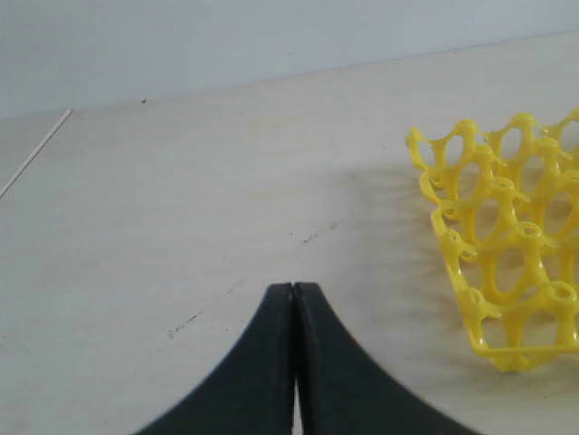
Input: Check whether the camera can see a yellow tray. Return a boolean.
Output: true
